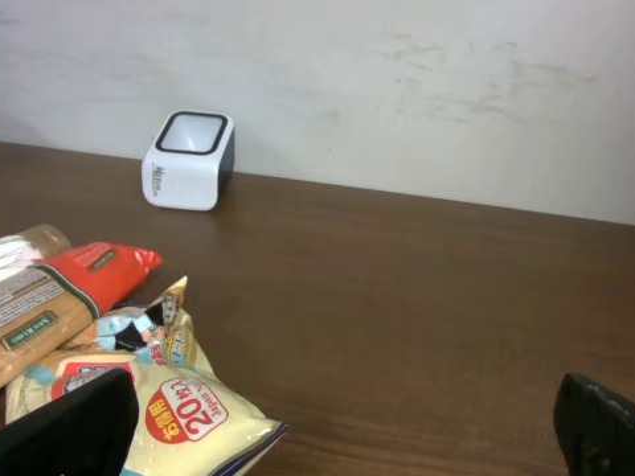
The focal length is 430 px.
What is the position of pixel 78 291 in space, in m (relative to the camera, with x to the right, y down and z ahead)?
(-0.173, 0.039, 0.322)

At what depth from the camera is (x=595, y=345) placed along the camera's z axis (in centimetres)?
36.3

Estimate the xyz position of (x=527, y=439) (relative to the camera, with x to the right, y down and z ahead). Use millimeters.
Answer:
(141, 135, 278)

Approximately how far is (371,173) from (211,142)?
228mm

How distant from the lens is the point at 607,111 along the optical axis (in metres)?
0.530

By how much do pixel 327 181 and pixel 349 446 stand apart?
0.430 m

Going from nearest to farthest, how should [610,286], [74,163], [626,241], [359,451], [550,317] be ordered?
[359,451], [550,317], [610,286], [626,241], [74,163]

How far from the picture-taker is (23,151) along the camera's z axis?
0.667 meters

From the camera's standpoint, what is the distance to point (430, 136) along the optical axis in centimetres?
58.4

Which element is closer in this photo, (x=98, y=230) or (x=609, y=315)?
(x=609, y=315)

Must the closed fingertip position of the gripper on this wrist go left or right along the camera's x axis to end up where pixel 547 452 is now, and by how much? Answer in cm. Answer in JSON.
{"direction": "right", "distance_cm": 14.4}

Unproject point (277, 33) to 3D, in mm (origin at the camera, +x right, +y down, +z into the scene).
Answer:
(-51, -263, 552)

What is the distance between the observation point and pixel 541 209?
0.608m

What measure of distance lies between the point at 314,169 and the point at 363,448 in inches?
17.19

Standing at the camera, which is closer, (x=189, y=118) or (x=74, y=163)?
(x=189, y=118)

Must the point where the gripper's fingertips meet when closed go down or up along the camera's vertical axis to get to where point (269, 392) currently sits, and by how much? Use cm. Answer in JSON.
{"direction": "down", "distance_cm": 7.4}

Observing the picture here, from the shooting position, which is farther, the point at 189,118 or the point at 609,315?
the point at 189,118

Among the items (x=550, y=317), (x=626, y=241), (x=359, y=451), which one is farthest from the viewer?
(x=626, y=241)

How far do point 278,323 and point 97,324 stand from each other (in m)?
0.135

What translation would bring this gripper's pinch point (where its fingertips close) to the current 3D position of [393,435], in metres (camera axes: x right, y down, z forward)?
(0.044, 0.094, 0.182)

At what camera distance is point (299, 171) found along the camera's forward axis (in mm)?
640

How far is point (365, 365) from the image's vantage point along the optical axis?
0.329 meters

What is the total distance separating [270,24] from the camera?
549 mm

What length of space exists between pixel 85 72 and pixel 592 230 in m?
0.742

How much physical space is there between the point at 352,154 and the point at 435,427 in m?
0.415

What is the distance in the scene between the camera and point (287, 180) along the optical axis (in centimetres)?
64.2

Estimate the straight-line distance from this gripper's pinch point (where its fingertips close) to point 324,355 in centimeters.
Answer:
24.9
